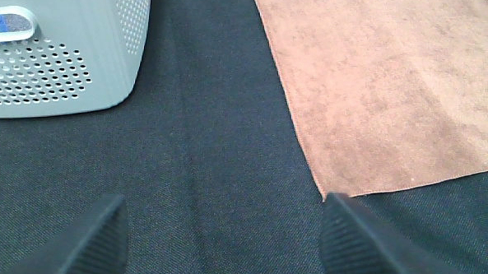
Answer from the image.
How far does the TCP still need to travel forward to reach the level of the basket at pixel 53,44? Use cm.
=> 27.8
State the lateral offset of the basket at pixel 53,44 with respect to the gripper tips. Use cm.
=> 15.4 to the left
